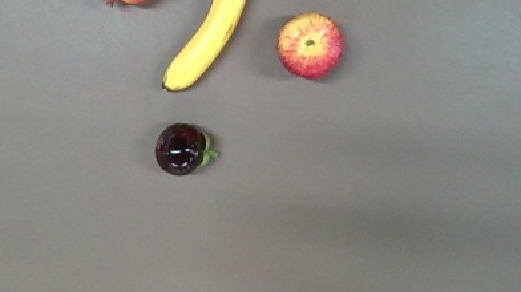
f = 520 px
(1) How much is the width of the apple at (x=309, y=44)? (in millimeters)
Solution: Around 69 millimeters
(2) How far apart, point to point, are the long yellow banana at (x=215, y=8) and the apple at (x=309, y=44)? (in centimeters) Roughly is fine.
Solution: Around 11 centimeters
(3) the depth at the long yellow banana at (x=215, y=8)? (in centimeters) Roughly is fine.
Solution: Around 57 centimeters
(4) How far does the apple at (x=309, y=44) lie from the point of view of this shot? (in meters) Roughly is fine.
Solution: Around 0.55 meters
